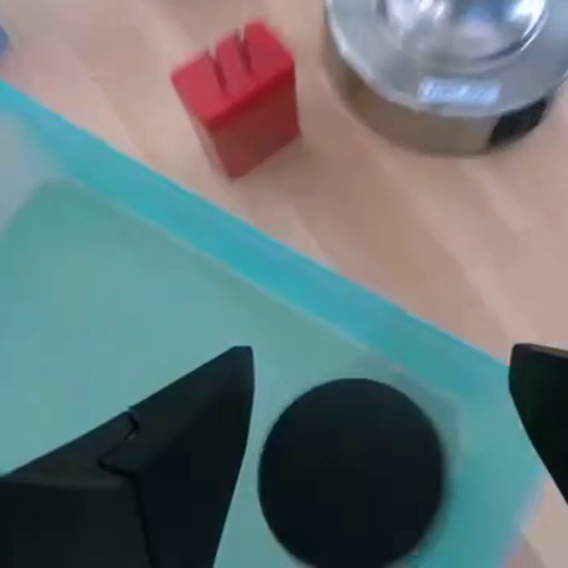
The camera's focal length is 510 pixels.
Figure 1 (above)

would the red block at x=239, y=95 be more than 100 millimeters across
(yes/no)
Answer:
No
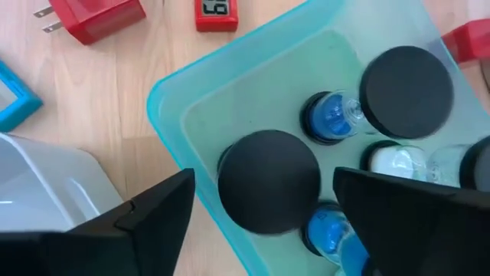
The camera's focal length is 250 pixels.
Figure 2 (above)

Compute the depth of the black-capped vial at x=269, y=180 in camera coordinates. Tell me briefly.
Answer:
That's 108 millimeters.
